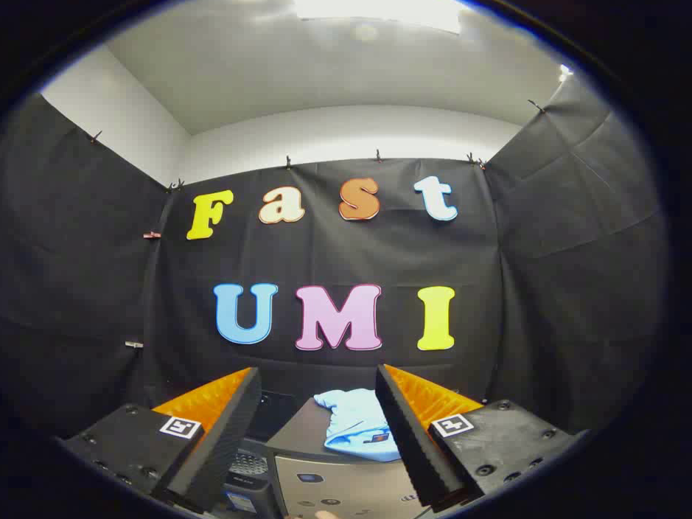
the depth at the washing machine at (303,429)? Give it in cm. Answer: 39.1cm
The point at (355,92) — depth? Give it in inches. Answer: 71.7in
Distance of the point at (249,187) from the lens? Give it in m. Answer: 1.227m
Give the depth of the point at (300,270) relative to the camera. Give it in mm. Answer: 1035mm
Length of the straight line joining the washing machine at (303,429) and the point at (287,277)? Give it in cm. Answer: 73.7cm
